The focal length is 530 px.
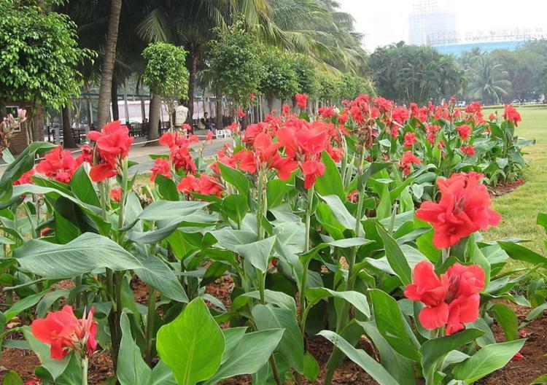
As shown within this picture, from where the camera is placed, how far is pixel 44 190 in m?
1.39

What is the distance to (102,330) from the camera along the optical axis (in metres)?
1.70

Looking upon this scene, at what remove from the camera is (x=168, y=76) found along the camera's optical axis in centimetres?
1366

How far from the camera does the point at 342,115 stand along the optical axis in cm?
508

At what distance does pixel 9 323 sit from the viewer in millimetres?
2568

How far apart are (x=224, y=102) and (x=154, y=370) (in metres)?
31.8

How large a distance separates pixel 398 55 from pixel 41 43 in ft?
166

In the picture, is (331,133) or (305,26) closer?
(331,133)

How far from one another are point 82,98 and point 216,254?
2293 cm

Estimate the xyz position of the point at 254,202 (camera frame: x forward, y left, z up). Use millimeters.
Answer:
(1840, 64, -34)

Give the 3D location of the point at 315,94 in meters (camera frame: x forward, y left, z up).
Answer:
(22.61, -1.78, 4.17)

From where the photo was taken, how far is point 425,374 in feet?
3.80

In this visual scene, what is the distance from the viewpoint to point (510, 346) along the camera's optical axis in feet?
4.04

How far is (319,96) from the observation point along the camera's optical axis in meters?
25.4

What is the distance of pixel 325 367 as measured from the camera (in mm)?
1856

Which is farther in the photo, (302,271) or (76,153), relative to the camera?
(76,153)

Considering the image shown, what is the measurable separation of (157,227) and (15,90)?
9090mm

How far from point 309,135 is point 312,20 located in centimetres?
2710

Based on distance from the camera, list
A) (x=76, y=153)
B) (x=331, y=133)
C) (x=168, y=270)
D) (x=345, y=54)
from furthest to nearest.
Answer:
(x=345, y=54)
(x=76, y=153)
(x=331, y=133)
(x=168, y=270)

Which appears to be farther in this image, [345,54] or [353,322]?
[345,54]

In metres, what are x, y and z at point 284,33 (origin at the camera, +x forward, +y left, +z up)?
(20.02, -0.40, 5.97)

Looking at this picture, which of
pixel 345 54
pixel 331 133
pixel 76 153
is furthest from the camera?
pixel 345 54

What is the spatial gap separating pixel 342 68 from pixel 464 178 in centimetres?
4015
